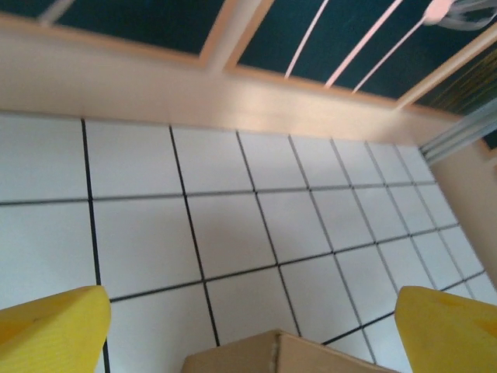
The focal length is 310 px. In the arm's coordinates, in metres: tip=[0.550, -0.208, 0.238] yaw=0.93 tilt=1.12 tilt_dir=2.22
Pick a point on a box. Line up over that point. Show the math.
Box: pixel (275, 351)
Where the gripper would land: (117, 356)
Offset right in the picture ≈ 0.058 m
Offset up in the picture ≈ -0.006 m
Picture right, in the arm's axes = (cos(yaw), sin(yaw)) = (cos(0.93), sin(0.93)) = (0.598, 0.802)
Picture up, in the arm's axes = (-sin(yaw), cos(yaw)) = (-0.802, 0.598)
Move = offset right × picture right + offset up × picture up = 0.058 × (0.598, 0.802) + (-0.006) × (-0.802, 0.598) = (0.039, 0.043) m
Target = tip + move = (0.550, -0.208) + (0.039, 0.043) = (0.589, -0.165) m
Distance to move = √(0.039² + 0.043²) = 0.058 m
Lined up already (within 0.02 m)? 0.058 ≥ 0.02, so no
